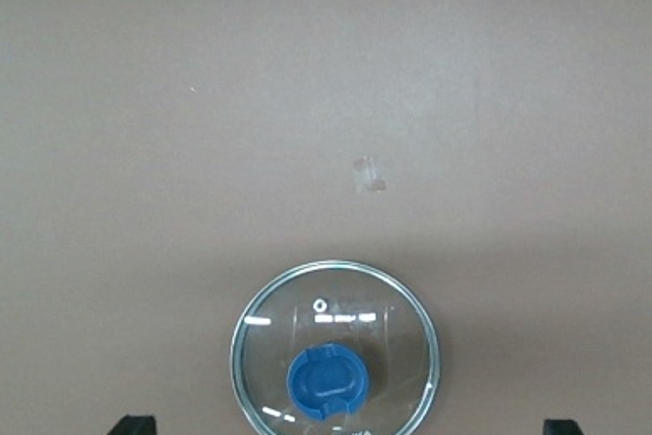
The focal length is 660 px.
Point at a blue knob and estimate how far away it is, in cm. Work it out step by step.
Pixel: (327, 375)
Endpoints: (288, 391), (367, 371)
Apparent span = √((367 - 288)² + (391 - 371)²) = 81 px
Actual span ≈ 6.1 cm
Distance from the camera = focal length × actual span / apparent span = 660 × 6.1 / 81 = 49.7 cm
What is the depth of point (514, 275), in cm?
53.8
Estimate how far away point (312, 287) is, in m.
0.539
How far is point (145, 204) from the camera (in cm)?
53.7
